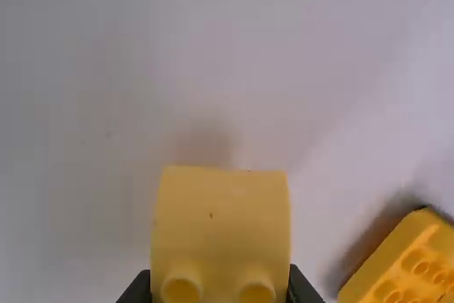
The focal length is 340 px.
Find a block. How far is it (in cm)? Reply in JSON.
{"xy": [219, 239], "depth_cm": 8.0}
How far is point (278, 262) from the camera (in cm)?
7.9
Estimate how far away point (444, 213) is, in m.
0.165
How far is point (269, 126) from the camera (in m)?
0.112
